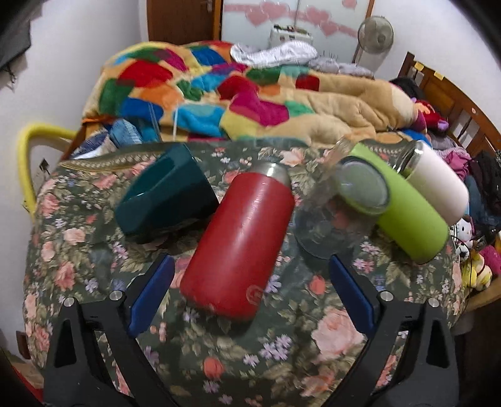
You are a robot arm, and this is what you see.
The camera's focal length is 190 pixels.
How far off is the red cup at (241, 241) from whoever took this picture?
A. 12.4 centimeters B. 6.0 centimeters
A
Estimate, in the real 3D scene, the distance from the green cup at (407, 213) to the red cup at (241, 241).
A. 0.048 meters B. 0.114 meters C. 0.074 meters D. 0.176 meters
D
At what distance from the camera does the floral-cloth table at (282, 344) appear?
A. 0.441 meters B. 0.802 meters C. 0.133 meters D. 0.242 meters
C
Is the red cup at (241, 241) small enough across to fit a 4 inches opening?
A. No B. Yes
B
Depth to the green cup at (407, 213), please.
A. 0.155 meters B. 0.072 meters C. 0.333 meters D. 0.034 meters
A
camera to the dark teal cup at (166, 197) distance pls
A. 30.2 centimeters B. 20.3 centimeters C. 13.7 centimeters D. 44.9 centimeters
C
